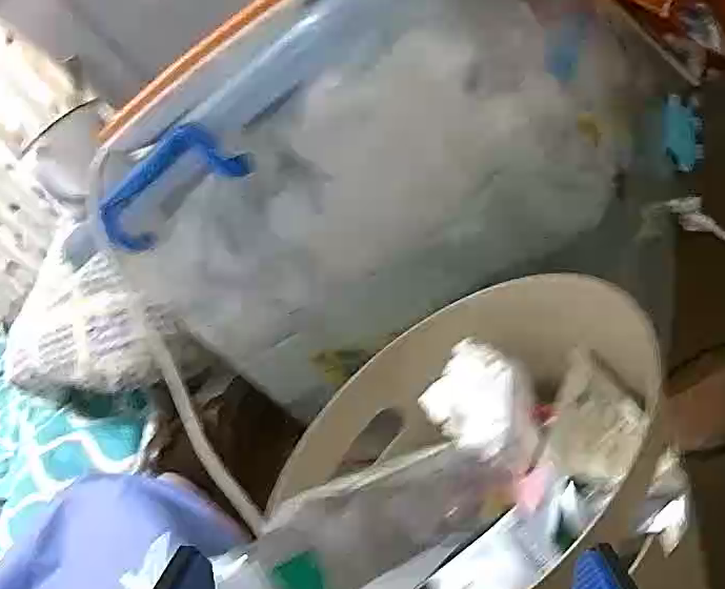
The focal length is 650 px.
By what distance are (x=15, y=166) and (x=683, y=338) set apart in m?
1.659

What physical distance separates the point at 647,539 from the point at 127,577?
331 mm

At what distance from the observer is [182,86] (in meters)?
0.407

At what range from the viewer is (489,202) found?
0.415 metres

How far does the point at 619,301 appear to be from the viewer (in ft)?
0.913

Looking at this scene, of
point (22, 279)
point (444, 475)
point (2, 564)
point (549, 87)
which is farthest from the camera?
point (22, 279)

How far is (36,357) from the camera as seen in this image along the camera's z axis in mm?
703

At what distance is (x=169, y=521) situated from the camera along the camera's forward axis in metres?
0.426

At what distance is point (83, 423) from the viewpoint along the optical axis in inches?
31.47

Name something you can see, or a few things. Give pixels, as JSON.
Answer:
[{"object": "clear plastic bottle", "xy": [373, 536]}]

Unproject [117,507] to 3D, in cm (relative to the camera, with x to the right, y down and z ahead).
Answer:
(-21.3, 17.6, 50.8)

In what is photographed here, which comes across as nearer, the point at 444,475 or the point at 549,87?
the point at 444,475

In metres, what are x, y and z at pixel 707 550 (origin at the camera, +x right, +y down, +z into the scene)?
(0.230, 0.163, 0.363)

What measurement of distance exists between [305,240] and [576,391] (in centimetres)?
25.6

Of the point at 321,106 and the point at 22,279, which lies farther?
the point at 22,279

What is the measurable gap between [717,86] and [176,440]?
0.868m

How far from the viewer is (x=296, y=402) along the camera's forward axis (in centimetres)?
65.0

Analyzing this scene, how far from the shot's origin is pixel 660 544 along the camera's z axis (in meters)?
0.219
